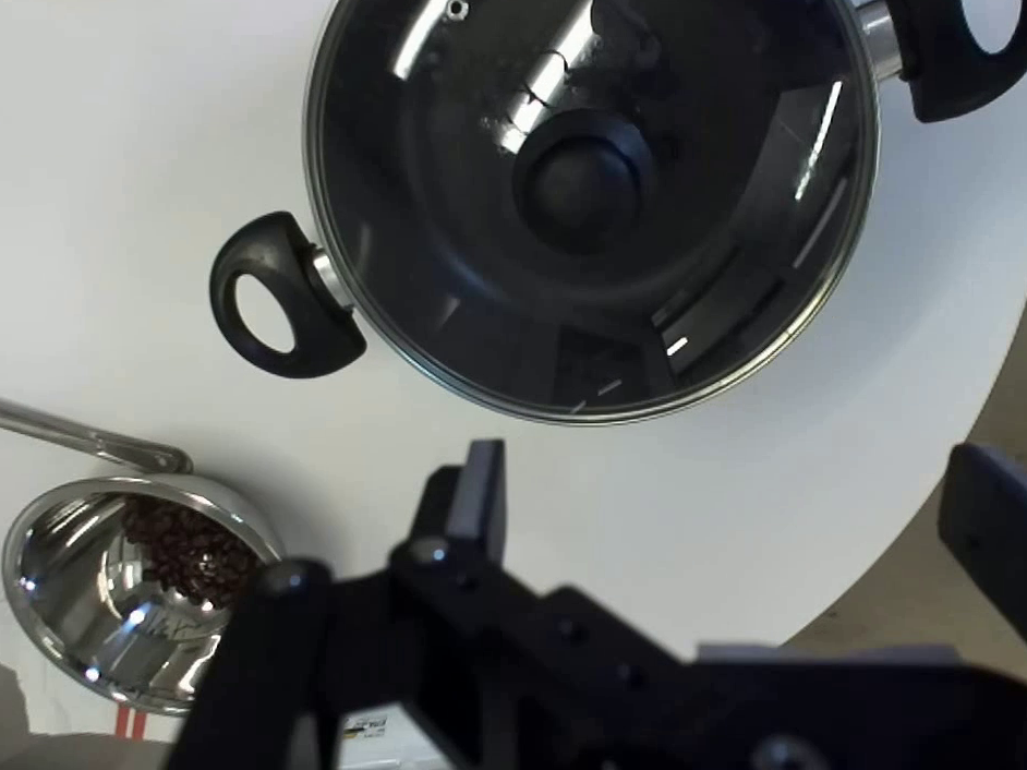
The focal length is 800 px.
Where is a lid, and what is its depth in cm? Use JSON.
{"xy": [592, 146], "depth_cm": 30.4}
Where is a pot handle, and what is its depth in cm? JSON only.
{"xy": [267, 253], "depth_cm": 38.1}
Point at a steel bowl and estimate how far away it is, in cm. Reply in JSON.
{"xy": [121, 632], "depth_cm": 55.9}
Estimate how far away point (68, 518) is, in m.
0.51
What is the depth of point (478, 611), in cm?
10.3
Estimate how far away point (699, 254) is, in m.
0.47
